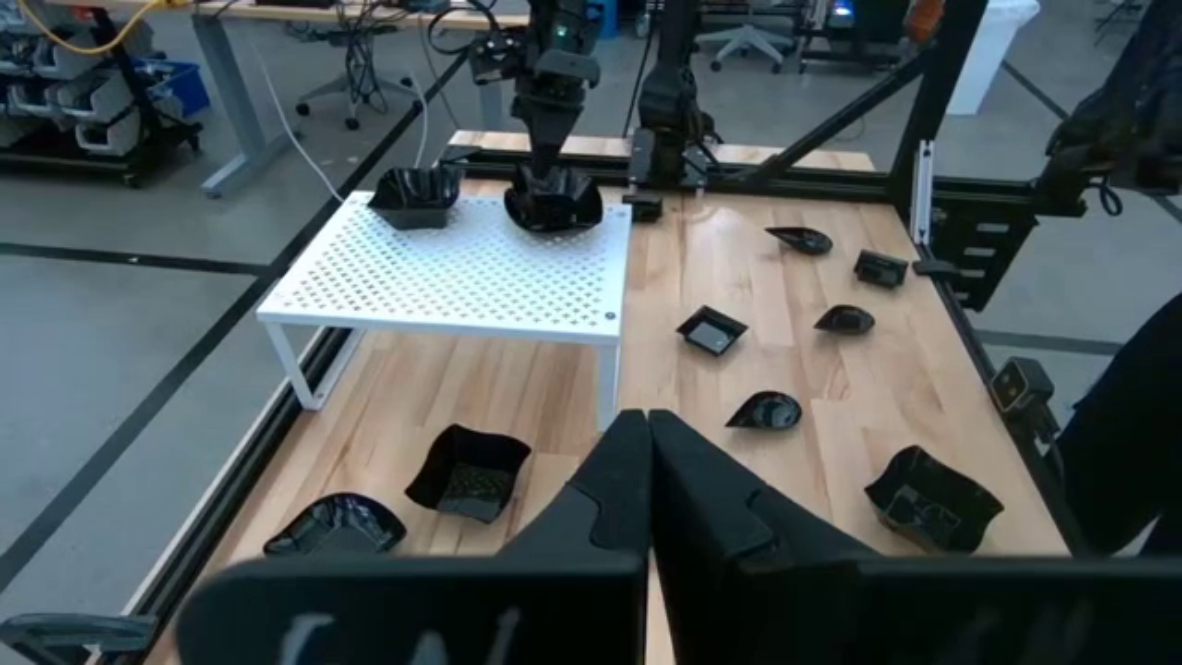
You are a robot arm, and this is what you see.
1. width of the glossy black polygonal mini plate at [466, 479]? No need to be exact.
8cm.
2. If I drew a straight line from the small black plate at [711, 331] to the glossy black polygonal mini plate at [466, 479], how long would it be? No need to be exact.
33cm.
3. between the small black plate at [711, 331] and the glossy black polygonal mini plate at [466, 479] which is further from camera
The small black plate.
